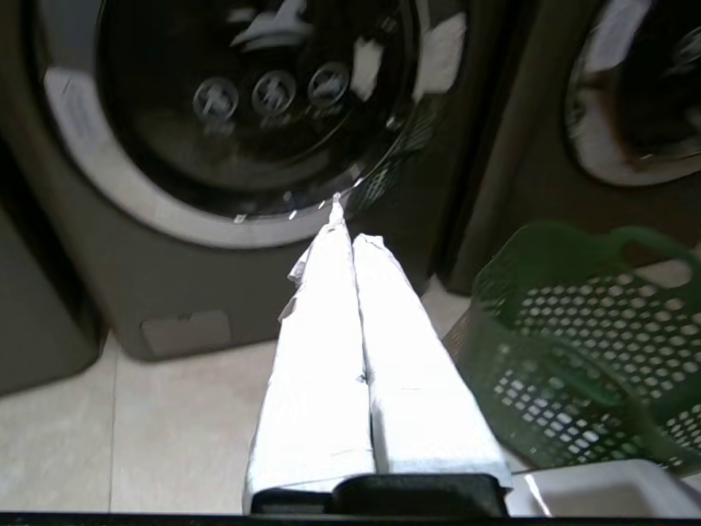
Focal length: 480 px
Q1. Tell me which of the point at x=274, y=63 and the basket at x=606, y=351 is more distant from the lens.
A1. basket at x=606, y=351

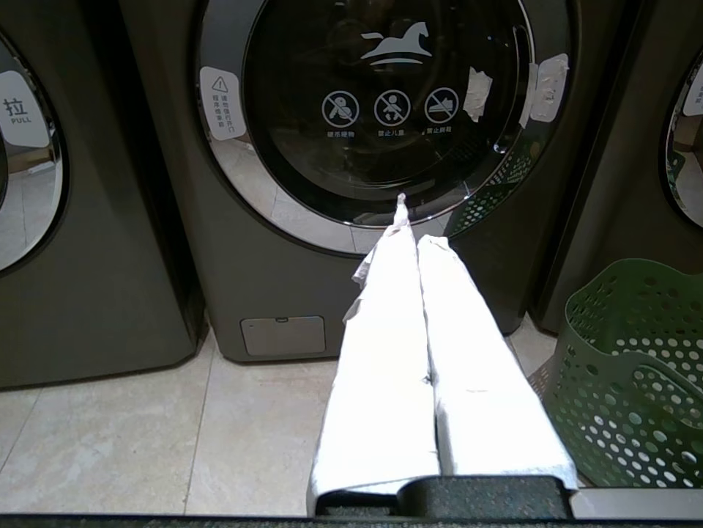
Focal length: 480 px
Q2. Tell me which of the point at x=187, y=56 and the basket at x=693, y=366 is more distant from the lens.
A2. basket at x=693, y=366

